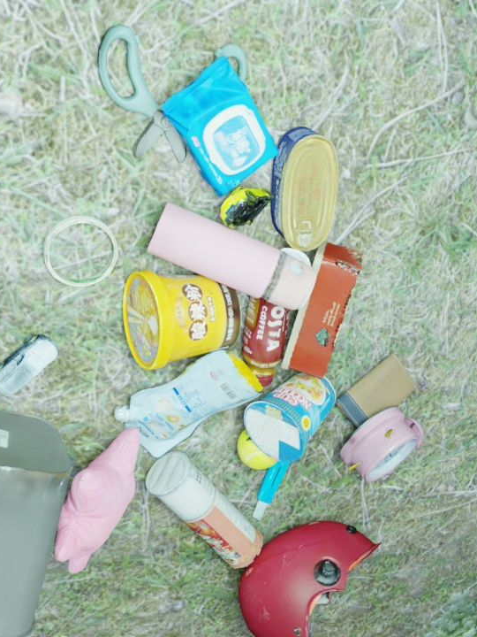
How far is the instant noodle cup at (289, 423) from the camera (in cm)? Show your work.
Edges: (324, 378), (273, 460)
Real span parallel to the image plane ~ 13.4 cm
Span in the image = sqrt((324 - 273)**2 + (460 - 378)**2) = 97 px
Focal length ~ 810 px
Distance = focal length * real span / span in the image = 810 * 13.4 / 97 = 111.9 cm
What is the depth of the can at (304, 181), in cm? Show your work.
Edges: (306, 127), (301, 251)
Real span parallel to the image plane ~ 15.4 cm
Span in the image = sqrt((306 - 301)**2 + (251 - 127)**2) = 124 px
Distance = focal length * real span / span in the image = 810 * 15.4 / 124 = 100.6 cm
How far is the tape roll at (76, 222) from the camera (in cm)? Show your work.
Edges: (43, 251), (119, 251)
Real span parallel to the image plane ~ 8.9 cm
Span in the image = 119 - 43 = 76 px
Distance = focal length * real span / span in the image = 810 * 8.9 / 76 = 94.9 cm
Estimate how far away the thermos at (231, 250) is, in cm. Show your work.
Edges: (155, 226), (311, 292)
Real span parallel to the image plane ~ 20.3 cm
Span in the image = sqrt((311 - 155)**2 + (292 - 226)**2) = 169 px
Distance = focal length * real span / span in the image = 810 * 20.3 / 169 = 97.3 cm
